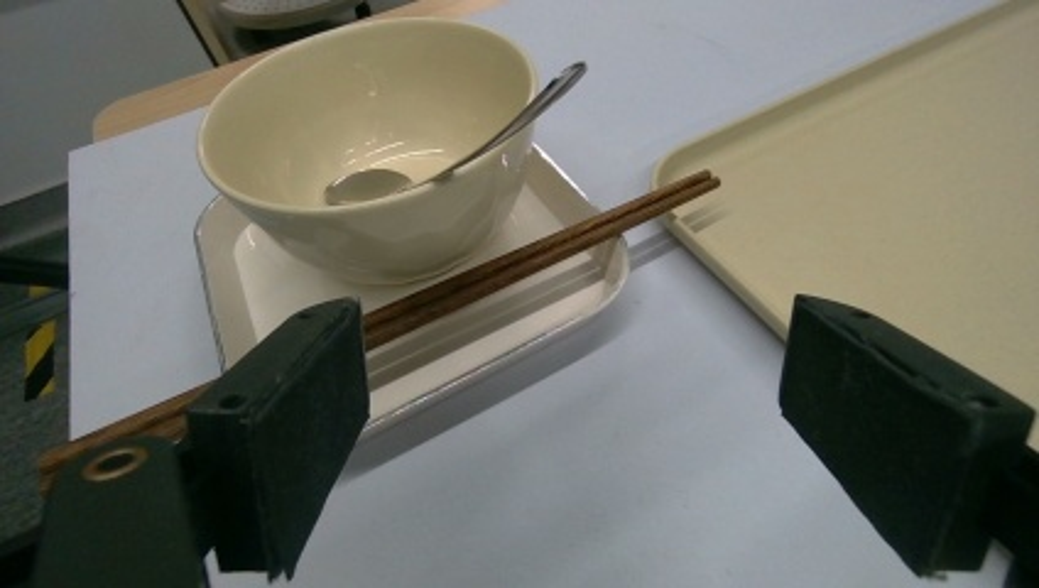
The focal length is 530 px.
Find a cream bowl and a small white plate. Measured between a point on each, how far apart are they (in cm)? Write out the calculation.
Cream bowl: at (388, 94), depth: about 23.9 cm
Small white plate: at (260, 285), depth: about 22.8 cm
Offset in the image plane: about 10.1 cm
Depth offset = 23.9 - 22.8 = 1.1 cm
Total distance = sqrt(offset in the image plane^2 + depth offset^2) = sqrt(10.1^2 + 1.1^2) = 10.2 cm
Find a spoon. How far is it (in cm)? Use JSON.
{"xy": [373, 182], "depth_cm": 23.9}
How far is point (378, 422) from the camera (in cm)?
17.6
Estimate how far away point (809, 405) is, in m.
0.088
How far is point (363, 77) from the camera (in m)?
0.233
